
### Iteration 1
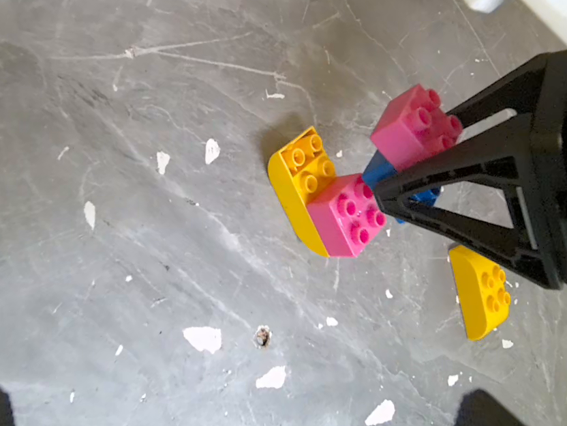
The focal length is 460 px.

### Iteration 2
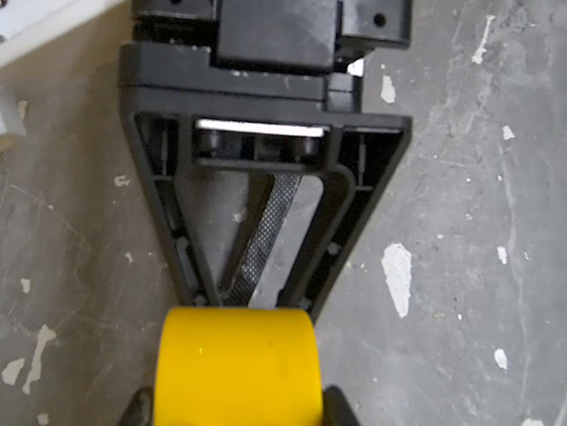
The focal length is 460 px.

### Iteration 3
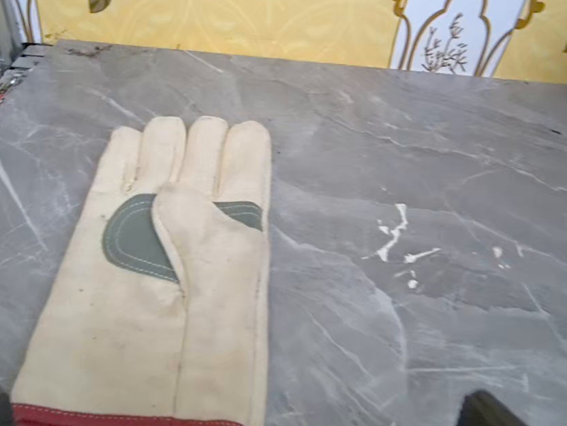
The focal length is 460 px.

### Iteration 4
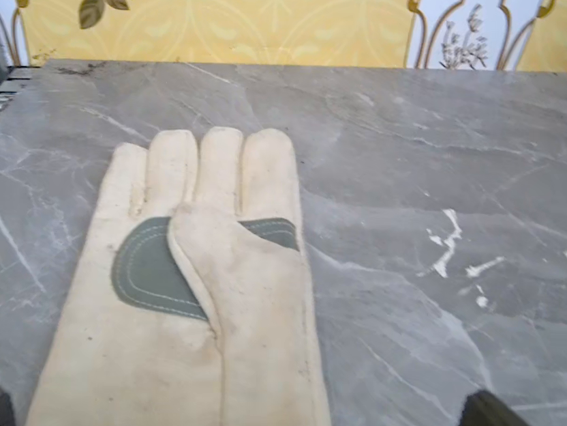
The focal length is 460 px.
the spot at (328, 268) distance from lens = 285 millimetres
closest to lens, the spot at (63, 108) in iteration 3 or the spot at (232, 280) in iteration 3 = the spot at (232, 280) in iteration 3
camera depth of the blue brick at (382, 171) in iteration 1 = 238 millimetres
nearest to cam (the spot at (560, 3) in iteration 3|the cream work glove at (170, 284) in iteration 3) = the cream work glove at (170, 284) in iteration 3
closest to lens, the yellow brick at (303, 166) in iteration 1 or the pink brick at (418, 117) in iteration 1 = the pink brick
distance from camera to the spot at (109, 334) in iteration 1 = 204 millimetres
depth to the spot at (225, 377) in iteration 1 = 241 millimetres
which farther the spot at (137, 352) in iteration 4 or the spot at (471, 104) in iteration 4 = the spot at (471, 104) in iteration 4
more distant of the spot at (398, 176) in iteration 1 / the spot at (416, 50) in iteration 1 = the spot at (416, 50) in iteration 1
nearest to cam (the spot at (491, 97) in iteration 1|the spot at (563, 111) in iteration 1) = the spot at (563, 111) in iteration 1
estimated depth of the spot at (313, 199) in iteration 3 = 367 millimetres
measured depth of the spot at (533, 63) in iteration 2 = 221 millimetres
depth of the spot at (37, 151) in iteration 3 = 361 millimetres
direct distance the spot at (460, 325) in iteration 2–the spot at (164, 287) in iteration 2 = 118 millimetres
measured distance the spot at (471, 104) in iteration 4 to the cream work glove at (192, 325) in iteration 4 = 339 millimetres
